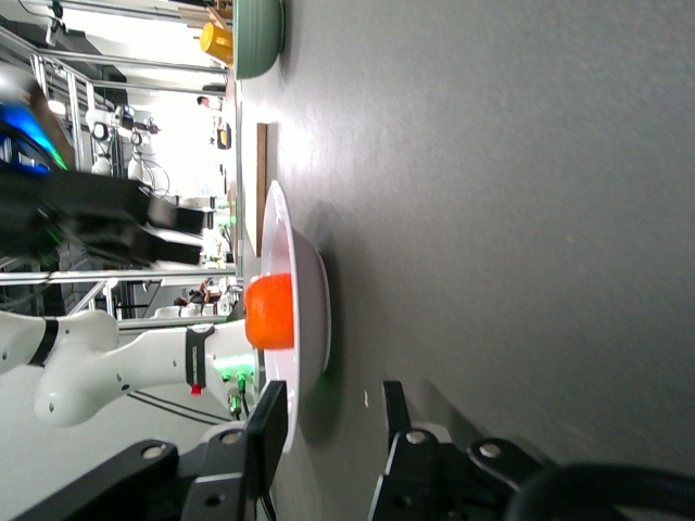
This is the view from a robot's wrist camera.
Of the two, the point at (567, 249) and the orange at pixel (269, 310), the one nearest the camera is the point at (567, 249).
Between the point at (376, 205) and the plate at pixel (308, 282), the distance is 91 mm.
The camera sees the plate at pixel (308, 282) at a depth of 289 mm.
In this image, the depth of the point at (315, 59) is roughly 348 mm.
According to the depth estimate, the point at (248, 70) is 520 mm from the camera.
